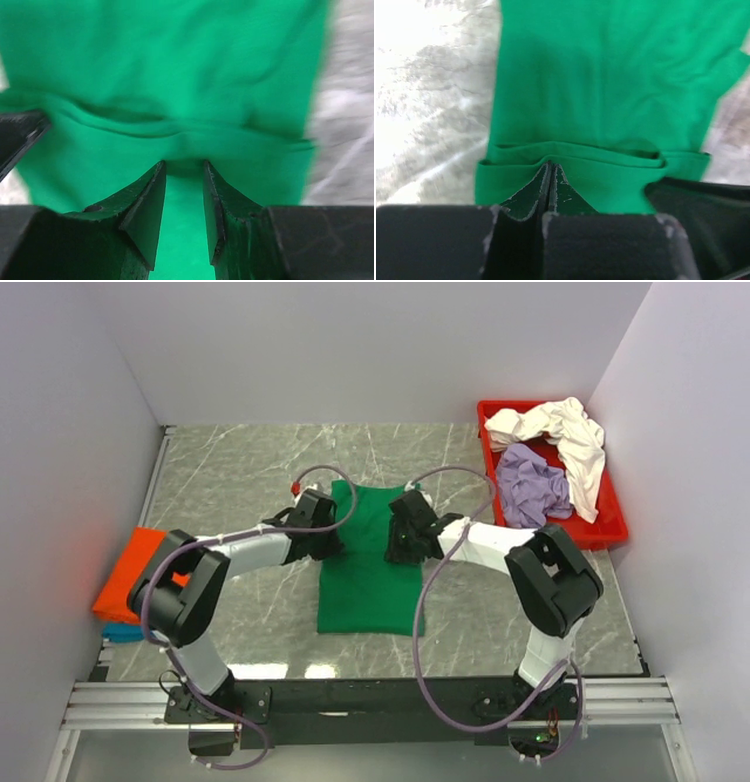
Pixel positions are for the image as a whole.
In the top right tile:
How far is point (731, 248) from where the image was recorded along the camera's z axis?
0.484 ft

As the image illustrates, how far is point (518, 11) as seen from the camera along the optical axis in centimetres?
13.0

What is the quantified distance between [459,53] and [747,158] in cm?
35.6

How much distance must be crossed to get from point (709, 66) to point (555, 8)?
5.98 inches

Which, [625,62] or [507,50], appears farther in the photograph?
[625,62]

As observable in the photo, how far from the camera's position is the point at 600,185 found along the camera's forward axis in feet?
0.63

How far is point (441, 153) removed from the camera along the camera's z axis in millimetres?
138

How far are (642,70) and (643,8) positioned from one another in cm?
4.3

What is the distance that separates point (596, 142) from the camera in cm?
17.7

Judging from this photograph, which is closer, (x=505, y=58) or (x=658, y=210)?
(x=505, y=58)

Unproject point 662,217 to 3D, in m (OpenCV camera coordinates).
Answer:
(0.015, 0.011, 0.034)

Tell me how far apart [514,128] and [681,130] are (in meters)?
0.15

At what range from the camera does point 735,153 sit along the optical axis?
285 mm

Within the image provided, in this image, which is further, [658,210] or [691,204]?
[658,210]

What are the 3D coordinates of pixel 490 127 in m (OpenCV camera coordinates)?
(-0.046, -0.009, 0.145)

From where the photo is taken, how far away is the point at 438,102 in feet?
0.42

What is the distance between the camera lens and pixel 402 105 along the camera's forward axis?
0.12 metres
